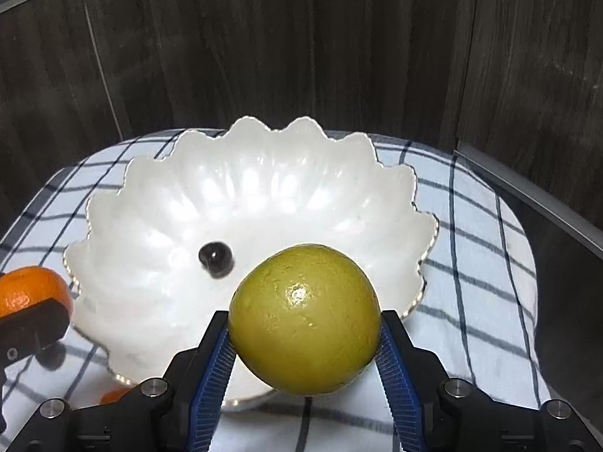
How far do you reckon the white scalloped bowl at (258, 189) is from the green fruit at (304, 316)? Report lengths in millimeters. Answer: 277 millimeters
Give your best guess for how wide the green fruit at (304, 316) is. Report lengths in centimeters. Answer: 4.3 centimeters
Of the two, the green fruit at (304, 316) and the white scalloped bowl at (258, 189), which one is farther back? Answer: The white scalloped bowl
